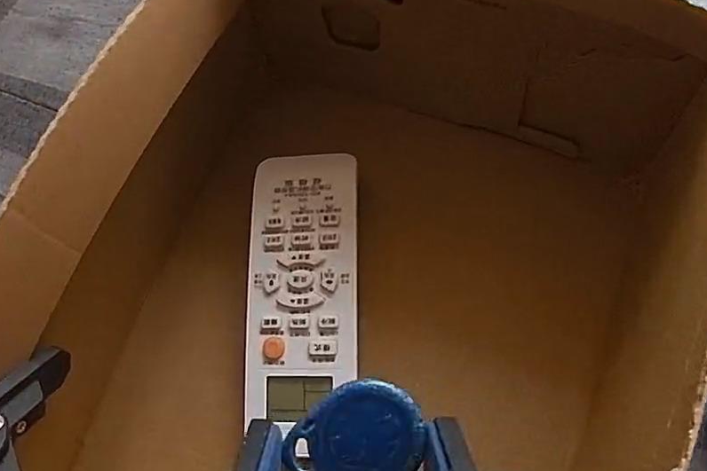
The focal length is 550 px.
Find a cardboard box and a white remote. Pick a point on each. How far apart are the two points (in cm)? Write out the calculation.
Cardboard box: pixel (539, 117), depth ≈ 23.9 cm
White remote: pixel (302, 321), depth ≈ 22.3 cm
Offset across the image ≈ 14.5 cm
Depth offset = 23.9 - 22.3 = 1.6 cm
Total distance = sqrt(offset across the image^2 + depth offset^2) = sqrt(14.5^2 + 1.6^2) = 14.6 cm
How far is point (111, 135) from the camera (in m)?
0.181
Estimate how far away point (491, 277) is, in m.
0.241
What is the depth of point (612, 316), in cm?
22.8
